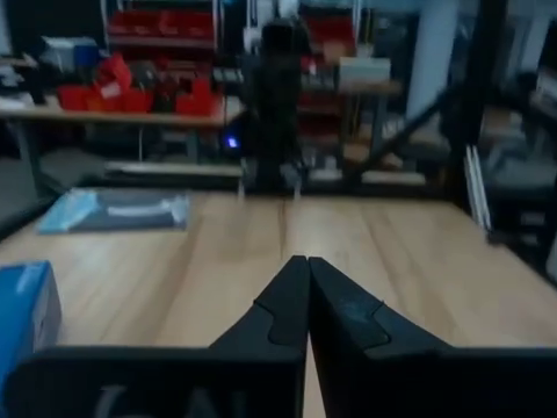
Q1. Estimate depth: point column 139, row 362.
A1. around 3.5 centimeters

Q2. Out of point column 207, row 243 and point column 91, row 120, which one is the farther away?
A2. point column 91, row 120

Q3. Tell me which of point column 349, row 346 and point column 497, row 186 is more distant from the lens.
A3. point column 497, row 186

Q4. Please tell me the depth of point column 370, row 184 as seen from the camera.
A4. around 77.9 centimeters

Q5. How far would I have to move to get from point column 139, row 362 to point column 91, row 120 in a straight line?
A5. around 231.3 centimeters

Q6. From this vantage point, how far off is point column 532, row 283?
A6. around 47.4 centimeters

